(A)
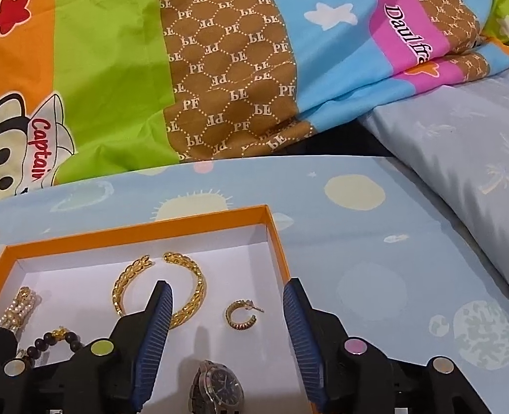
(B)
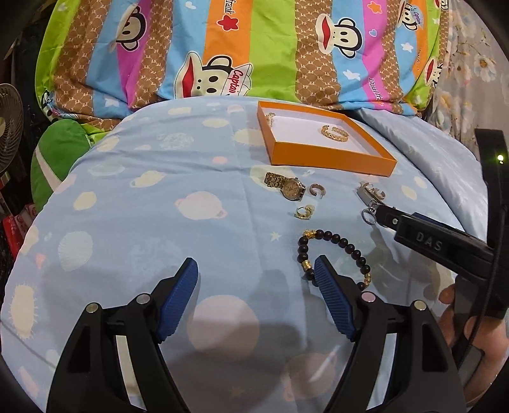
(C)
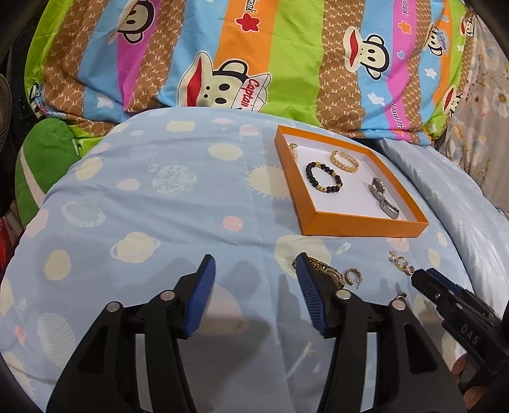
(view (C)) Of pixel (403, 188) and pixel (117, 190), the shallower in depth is pixel (117, 190).
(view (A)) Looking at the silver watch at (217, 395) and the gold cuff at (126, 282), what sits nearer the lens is the silver watch.
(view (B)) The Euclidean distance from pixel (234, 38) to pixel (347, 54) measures 39.7cm.
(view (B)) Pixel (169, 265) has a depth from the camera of 13.5cm.
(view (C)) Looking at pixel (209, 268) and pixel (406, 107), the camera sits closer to pixel (209, 268).
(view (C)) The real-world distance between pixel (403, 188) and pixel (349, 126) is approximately 26.9cm.
